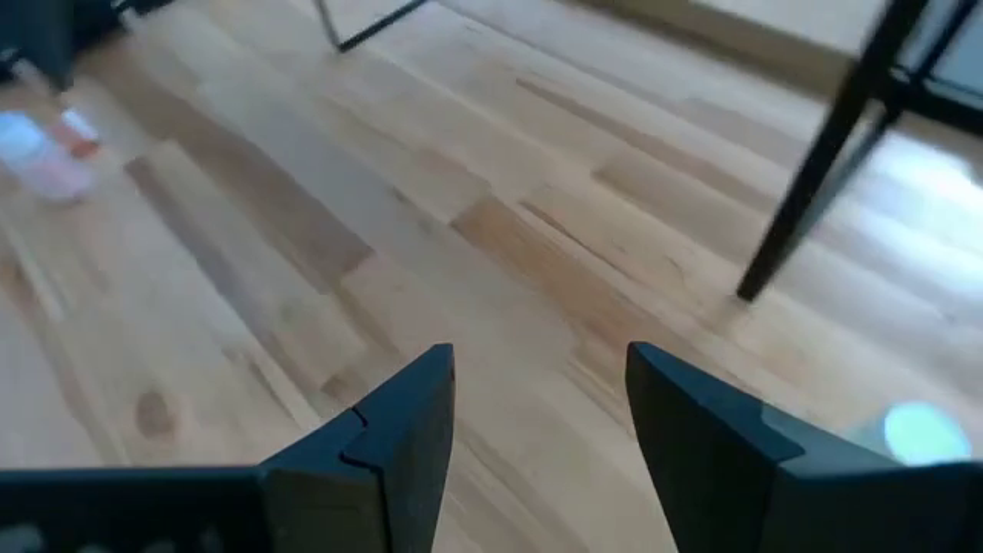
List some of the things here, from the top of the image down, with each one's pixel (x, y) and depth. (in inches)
clear plastic bottle: [40, 163], 13.7 in
black metal stand: [816, 185], 7.7 in

